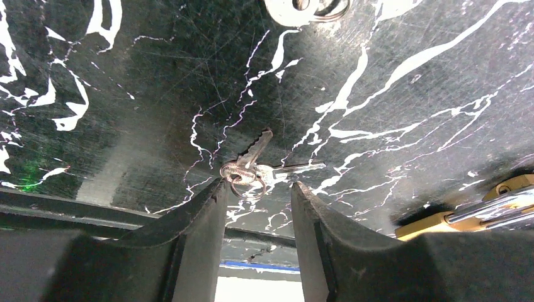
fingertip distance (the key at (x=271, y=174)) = 1.2 centimetres
